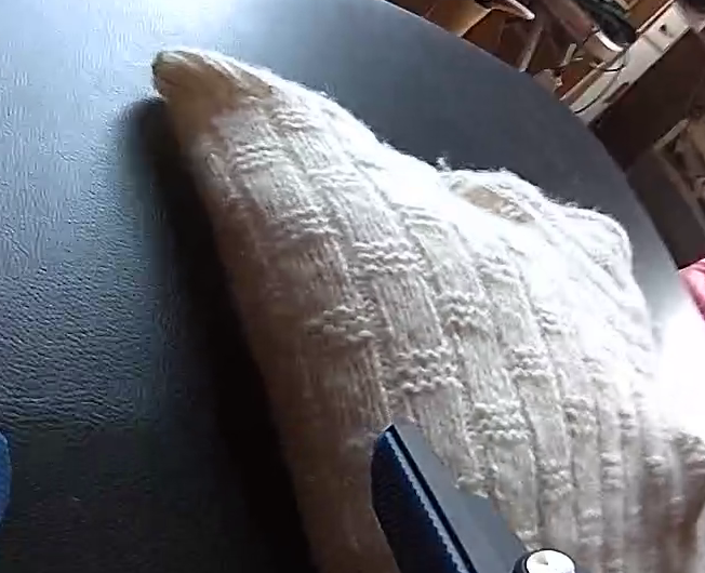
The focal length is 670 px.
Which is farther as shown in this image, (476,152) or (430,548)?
(476,152)

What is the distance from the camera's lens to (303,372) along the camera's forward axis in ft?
0.613

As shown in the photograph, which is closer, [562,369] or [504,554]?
[504,554]

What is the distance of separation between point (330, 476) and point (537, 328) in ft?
0.279

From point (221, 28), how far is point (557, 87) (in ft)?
5.682

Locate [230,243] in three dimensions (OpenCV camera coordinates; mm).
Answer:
(-39, -14, 213)

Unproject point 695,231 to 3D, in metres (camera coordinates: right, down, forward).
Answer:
(1.411, -0.194, 2.443)

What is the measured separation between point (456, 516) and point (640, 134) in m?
2.823

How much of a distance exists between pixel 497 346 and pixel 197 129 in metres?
0.132

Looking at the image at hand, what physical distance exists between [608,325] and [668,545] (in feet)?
0.299

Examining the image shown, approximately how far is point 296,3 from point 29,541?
380 mm

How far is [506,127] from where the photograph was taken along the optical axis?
1.773 feet

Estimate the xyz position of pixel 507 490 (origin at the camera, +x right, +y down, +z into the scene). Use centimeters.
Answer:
(4.5, 5.6, 17.6)

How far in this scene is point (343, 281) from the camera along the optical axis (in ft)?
0.627

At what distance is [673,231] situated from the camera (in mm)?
2499

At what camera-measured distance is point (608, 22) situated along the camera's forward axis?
1743mm

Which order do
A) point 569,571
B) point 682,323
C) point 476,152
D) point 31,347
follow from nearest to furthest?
1. point 569,571
2. point 31,347
3. point 476,152
4. point 682,323

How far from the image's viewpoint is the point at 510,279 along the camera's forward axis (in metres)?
0.218

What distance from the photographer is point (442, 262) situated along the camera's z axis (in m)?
0.204

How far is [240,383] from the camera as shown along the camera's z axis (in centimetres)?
22.0

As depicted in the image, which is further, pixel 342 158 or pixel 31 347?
pixel 342 158

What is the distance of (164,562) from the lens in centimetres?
16.8

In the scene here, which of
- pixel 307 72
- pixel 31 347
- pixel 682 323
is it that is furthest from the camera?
pixel 682 323
